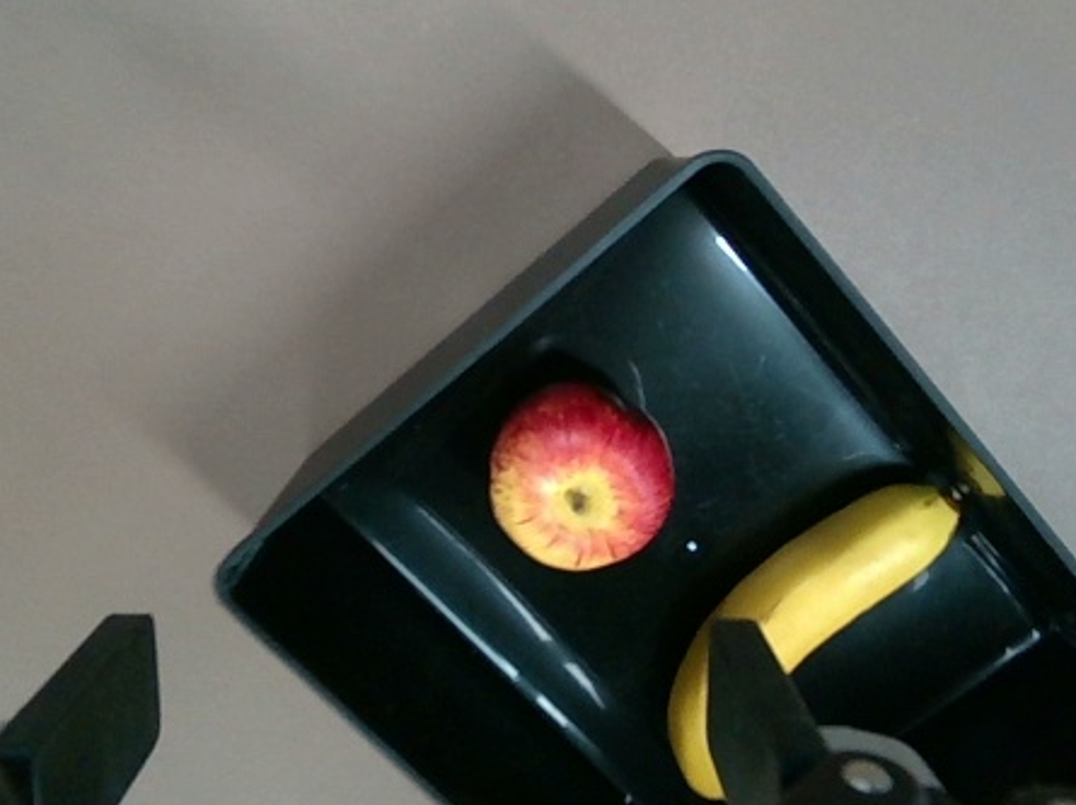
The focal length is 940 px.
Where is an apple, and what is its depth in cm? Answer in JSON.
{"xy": [583, 484], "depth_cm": 36.5}
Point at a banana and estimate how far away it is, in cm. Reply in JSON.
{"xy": [883, 540], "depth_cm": 40.3}
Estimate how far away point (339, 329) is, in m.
0.42
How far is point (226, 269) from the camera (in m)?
0.41
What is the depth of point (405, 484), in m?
0.44
